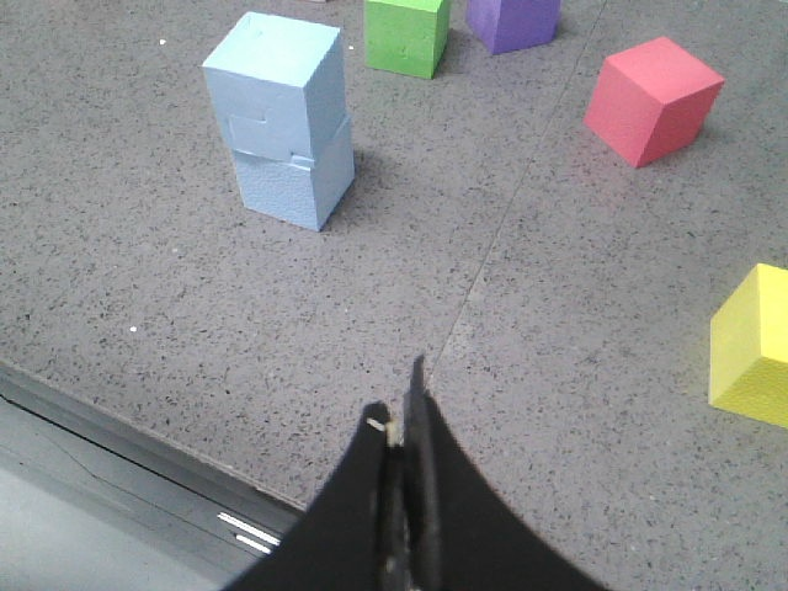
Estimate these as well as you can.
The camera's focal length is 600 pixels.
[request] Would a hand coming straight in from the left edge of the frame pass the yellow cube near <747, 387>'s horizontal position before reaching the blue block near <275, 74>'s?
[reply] No
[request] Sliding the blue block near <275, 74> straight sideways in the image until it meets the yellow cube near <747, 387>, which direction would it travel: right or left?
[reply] Right
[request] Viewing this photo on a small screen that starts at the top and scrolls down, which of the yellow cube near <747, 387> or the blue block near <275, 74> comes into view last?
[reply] The yellow cube
